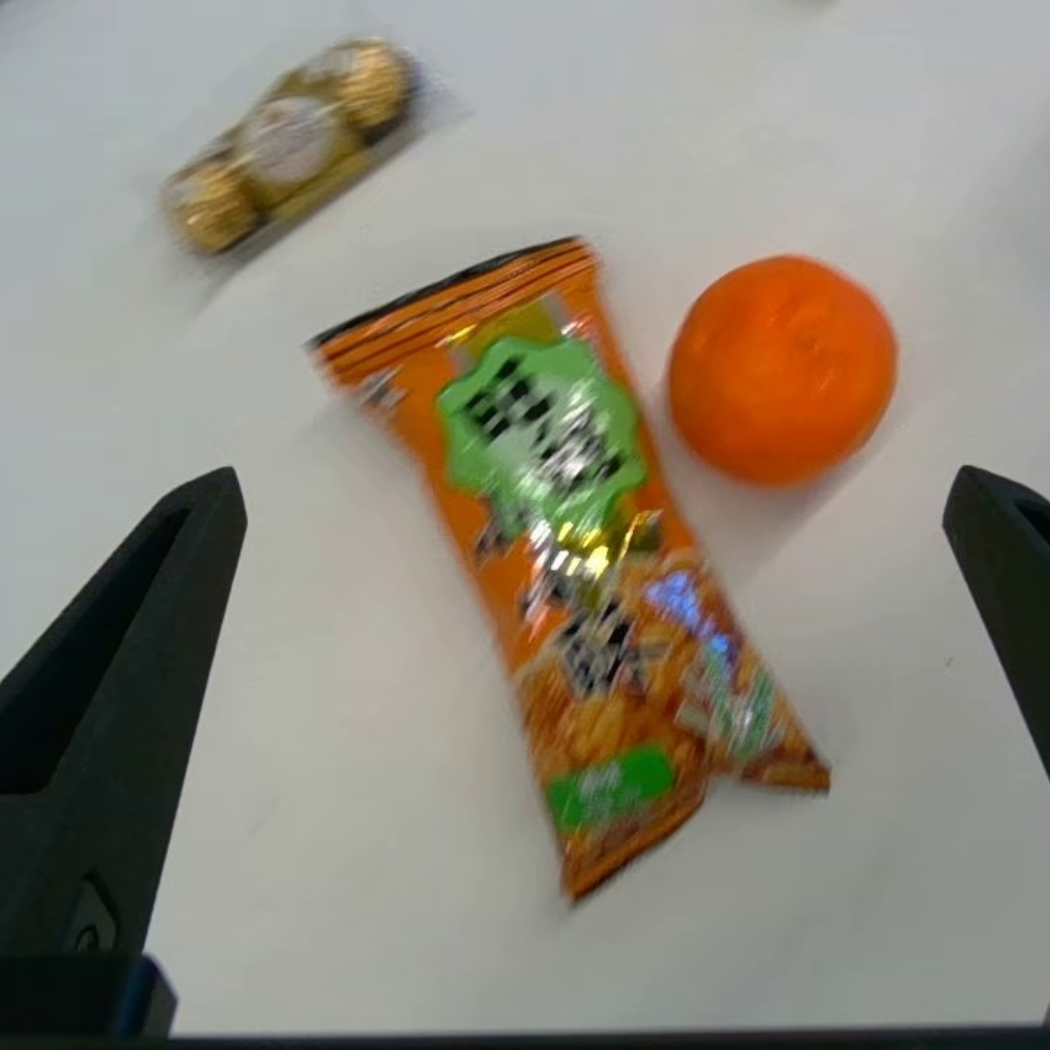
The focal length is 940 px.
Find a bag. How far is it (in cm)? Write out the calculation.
Position in the image: (581, 554)
Edges: (442, 280), (688, 820)
Apparent span = √((688 − 442)² + (820 − 280)²) = 593 px
Real span ≈ 21.0 cm
Depth = focal length × real span / apparent span = 940 × 21.0 / 593 = 33.3 cm
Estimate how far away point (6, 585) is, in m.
0.381
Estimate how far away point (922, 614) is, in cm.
34.6
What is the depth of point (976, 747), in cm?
33.9
